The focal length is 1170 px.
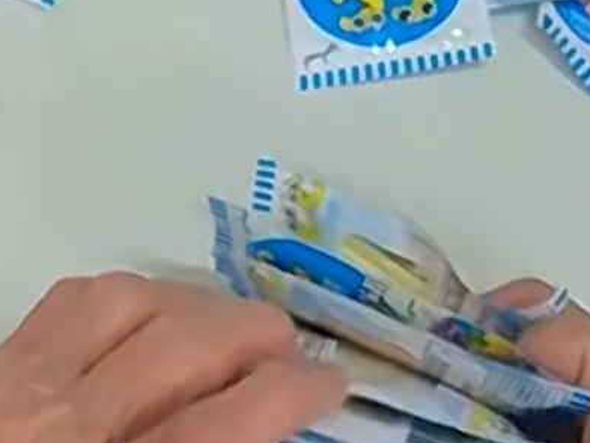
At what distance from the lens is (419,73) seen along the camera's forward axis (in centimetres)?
38.7

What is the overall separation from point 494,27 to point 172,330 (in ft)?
0.570

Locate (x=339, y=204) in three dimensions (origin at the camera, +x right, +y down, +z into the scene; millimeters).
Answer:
(13, -5, 336)

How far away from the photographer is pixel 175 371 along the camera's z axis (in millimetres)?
271

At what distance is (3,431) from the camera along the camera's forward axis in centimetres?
26.8

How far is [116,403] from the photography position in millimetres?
269

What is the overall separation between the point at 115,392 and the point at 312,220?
0.307 ft

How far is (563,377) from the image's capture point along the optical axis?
0.297m

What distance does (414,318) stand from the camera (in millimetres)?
307

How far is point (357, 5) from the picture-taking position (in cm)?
39.1

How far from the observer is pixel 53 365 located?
0.278m

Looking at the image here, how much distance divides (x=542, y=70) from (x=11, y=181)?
200mm

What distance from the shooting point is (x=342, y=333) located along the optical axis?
32.2cm

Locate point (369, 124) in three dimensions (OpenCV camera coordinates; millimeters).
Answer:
(25, -32, 388)

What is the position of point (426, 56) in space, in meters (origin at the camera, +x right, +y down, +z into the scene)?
(0.043, -0.054, 0.387)
